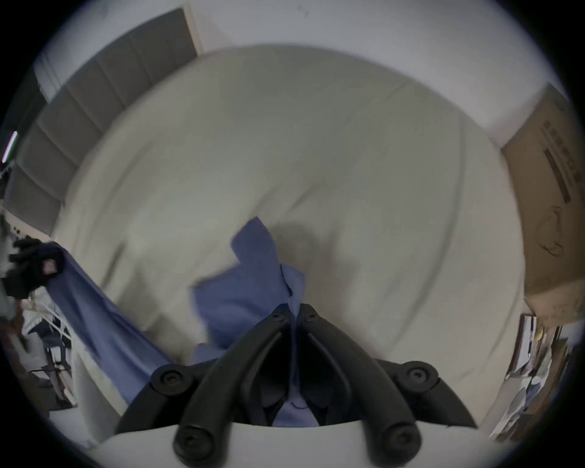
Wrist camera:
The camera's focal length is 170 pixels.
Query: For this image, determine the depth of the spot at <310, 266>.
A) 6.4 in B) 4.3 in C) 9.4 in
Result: A
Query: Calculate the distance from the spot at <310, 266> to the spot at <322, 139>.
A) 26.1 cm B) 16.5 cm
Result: B
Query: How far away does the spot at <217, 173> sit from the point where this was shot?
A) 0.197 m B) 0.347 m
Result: A
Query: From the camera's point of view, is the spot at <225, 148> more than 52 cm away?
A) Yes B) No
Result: B
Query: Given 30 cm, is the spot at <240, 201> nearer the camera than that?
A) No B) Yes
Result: B
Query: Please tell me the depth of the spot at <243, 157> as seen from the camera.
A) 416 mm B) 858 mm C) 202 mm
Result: C
